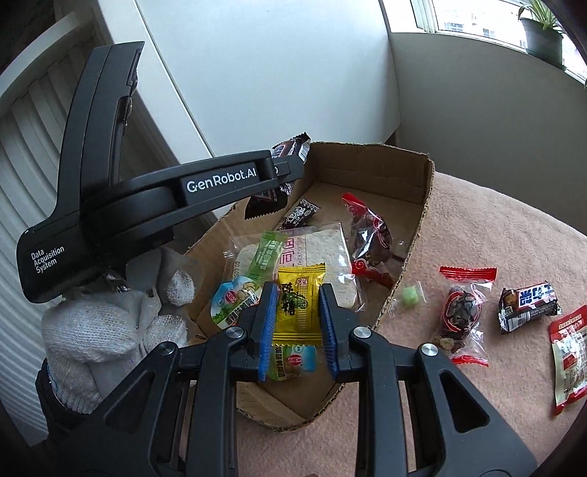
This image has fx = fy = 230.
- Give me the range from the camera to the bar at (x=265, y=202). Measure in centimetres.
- 15.5 cm
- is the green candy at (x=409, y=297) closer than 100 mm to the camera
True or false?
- false
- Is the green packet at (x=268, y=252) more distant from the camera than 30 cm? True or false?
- false
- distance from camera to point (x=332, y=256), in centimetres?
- 17.5 cm
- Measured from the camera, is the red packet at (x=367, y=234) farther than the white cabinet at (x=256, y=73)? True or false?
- false
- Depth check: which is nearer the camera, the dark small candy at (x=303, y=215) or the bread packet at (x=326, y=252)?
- the bread packet
